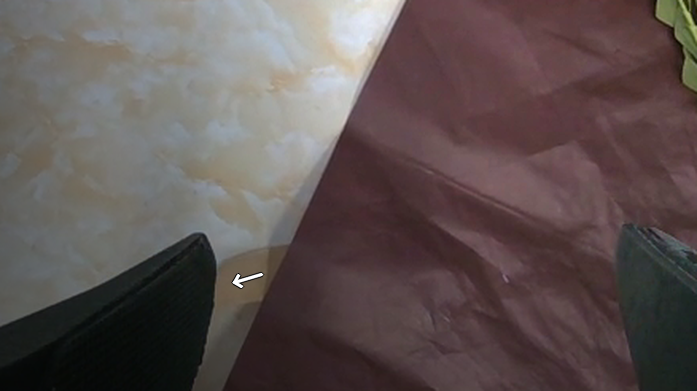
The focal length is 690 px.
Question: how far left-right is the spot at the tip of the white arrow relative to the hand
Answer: Left: 93 millimetres.

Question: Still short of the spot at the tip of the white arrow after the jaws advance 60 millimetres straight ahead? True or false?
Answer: True.

